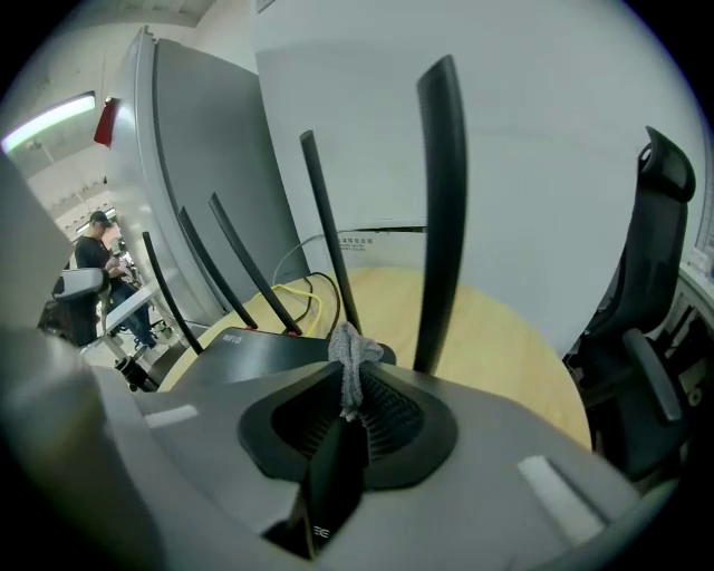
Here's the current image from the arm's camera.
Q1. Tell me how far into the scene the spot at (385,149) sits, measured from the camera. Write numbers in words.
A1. twenty-six centimetres

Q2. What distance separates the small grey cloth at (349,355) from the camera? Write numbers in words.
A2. eleven centimetres

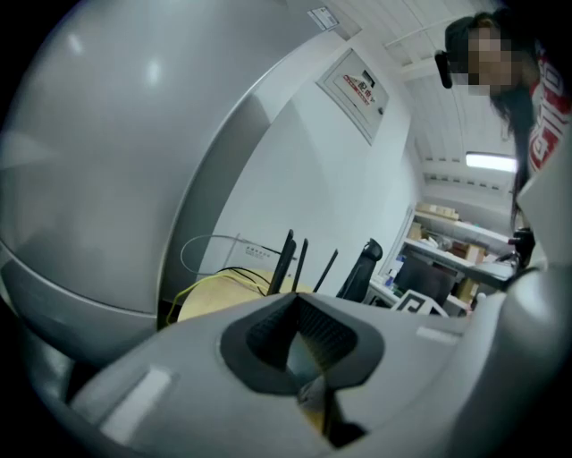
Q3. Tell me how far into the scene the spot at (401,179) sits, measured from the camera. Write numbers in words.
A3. one hundred twenty-three centimetres

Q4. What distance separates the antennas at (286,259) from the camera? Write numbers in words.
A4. nineteen centimetres

